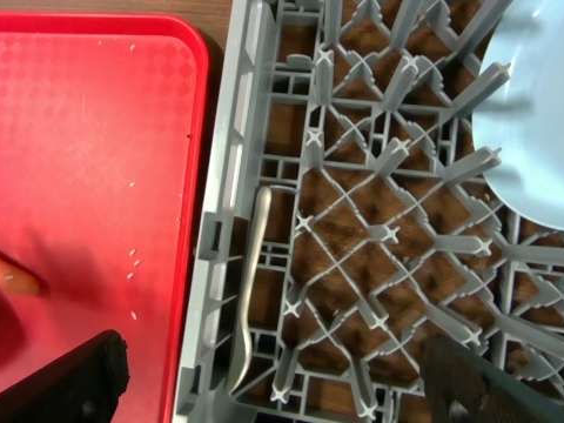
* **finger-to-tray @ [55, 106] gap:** 36.4 centimetres
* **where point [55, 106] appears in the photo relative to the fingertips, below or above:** above
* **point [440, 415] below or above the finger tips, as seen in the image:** below
